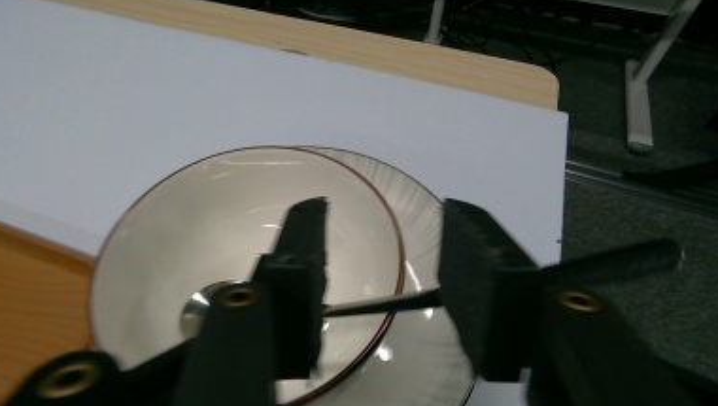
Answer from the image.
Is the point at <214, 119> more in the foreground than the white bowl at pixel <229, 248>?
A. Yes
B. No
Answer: B
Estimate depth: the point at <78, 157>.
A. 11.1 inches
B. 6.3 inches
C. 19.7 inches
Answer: A
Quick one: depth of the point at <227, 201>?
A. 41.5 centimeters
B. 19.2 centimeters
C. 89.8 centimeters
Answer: B
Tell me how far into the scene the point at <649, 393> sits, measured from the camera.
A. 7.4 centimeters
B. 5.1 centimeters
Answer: B
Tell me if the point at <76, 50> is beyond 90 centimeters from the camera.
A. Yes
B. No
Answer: B
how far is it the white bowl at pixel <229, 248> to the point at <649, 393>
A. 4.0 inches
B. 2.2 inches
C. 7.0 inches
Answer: C
